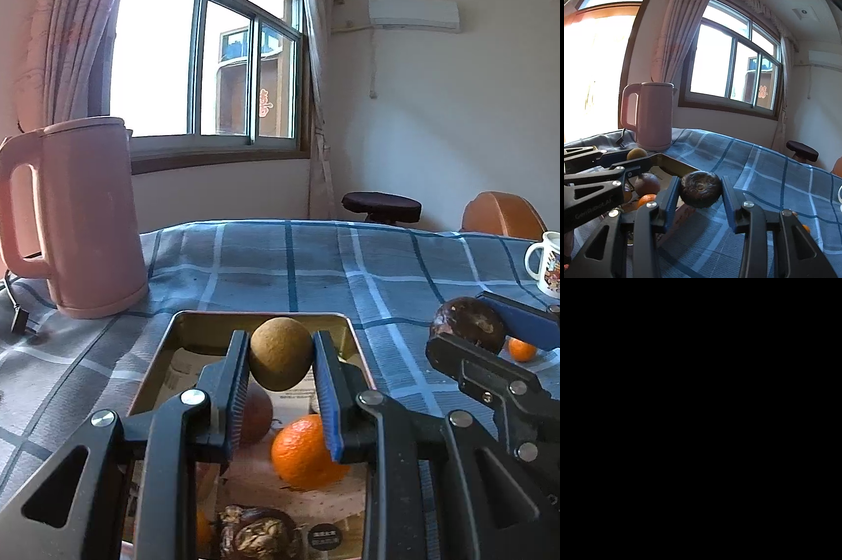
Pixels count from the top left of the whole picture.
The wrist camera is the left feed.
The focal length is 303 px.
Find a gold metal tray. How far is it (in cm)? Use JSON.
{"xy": [184, 330], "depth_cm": 25.4}
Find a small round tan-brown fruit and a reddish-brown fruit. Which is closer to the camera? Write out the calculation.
Small round tan-brown fruit: pixel (280, 354), depth ≈ 10.3 cm
Reddish-brown fruit: pixel (255, 419), depth ≈ 16.2 cm
Compare the depths: 10.3 < 16.2
Answer: small round tan-brown fruit
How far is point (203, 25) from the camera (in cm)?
119.1
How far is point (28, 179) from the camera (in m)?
0.610
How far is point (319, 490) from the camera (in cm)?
14.2
